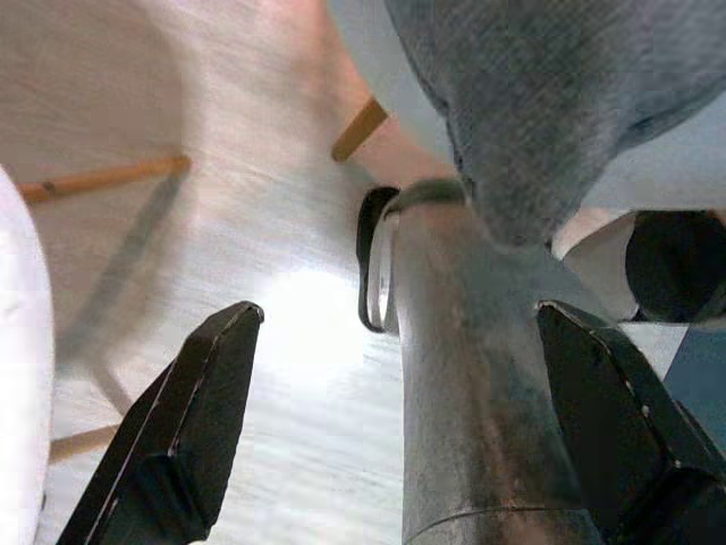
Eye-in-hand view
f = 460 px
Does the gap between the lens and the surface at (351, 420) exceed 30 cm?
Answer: yes
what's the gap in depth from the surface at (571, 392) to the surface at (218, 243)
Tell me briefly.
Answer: Something like 51.0 cm.
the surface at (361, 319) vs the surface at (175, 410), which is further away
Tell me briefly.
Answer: The surface at (361, 319), by depth.
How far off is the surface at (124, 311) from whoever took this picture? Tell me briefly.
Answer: Roughly 61.2 cm.
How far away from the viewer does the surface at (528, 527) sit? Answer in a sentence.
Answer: Its depth is about 9.6 cm.
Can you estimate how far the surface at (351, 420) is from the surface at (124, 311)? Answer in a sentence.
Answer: It comes to 34.6 cm.
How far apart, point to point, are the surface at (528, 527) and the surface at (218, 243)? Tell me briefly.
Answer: Estimated: 56.5 cm.
